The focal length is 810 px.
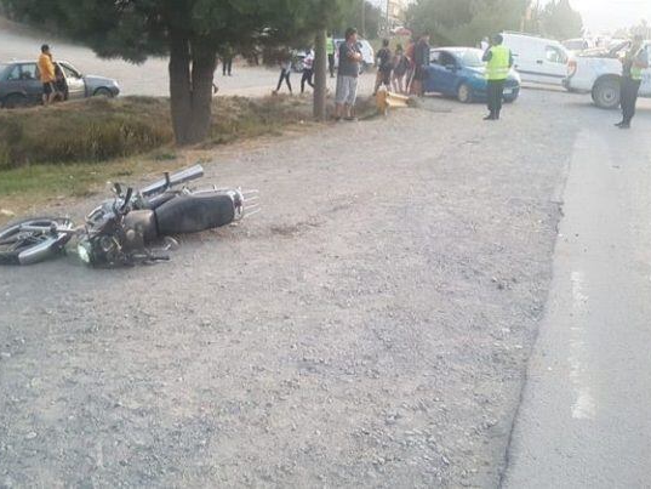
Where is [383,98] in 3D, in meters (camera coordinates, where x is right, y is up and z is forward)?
(1.32, 3.29, 18.23)

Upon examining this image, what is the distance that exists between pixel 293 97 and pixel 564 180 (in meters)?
13.1

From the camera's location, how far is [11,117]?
1698cm

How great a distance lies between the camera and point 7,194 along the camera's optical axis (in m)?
9.87

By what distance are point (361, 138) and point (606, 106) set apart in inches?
399

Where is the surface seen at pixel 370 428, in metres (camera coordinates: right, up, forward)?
(0.22, -0.92, 4.01)

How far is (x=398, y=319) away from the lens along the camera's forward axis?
5.45m

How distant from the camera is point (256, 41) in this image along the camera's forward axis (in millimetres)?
14841

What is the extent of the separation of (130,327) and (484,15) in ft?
160

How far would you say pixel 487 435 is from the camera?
13.0 ft

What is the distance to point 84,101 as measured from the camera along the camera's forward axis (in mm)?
18978

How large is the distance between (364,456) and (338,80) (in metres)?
13.5

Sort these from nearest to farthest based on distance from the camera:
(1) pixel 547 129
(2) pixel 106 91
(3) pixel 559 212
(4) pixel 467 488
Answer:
(4) pixel 467 488, (3) pixel 559 212, (1) pixel 547 129, (2) pixel 106 91

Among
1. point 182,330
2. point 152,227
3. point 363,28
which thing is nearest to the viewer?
point 182,330

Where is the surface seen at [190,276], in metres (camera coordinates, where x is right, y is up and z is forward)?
(-1.04, -0.25, 6.33)

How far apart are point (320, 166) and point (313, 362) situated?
6618 mm

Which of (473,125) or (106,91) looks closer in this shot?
(473,125)

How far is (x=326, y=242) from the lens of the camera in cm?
729

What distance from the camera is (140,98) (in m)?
20.1

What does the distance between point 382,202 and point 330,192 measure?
800 mm

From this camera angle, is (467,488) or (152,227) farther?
(152,227)

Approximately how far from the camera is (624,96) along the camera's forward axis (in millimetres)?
16278

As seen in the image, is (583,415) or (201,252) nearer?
(583,415)
